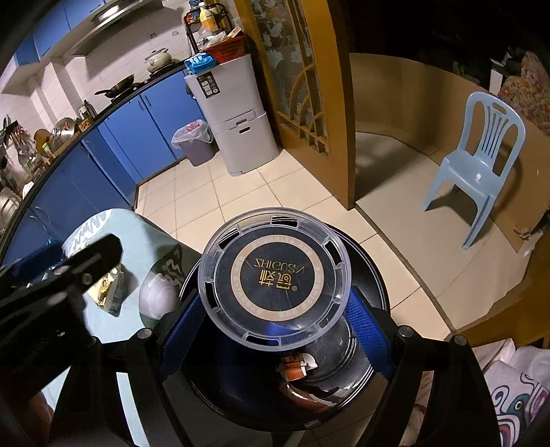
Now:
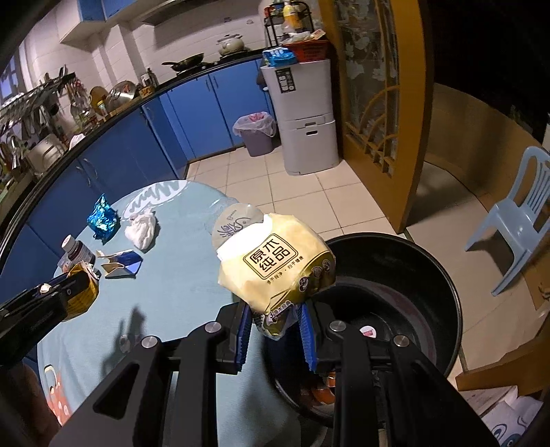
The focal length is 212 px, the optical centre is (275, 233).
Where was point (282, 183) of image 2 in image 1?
[226, 185]
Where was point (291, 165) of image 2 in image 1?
[231, 166]
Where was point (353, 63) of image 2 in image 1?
[272, 52]
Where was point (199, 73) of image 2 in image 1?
[131, 95]
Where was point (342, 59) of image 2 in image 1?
[262, 51]
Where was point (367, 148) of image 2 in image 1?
[301, 132]
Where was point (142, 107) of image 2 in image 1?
[82, 141]
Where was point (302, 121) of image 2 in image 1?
[233, 121]
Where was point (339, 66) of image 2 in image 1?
[260, 58]
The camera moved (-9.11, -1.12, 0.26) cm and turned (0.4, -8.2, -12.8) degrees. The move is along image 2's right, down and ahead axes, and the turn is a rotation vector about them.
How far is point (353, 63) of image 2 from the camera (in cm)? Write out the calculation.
In image 1: (272, 52)
Lens distortion: too large to triangulate
Estimated depth: about 70.7 cm
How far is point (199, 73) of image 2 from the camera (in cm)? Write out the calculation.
In image 1: (131, 95)
Lens distortion: too large to triangulate
Estimated depth: about 120.3 cm
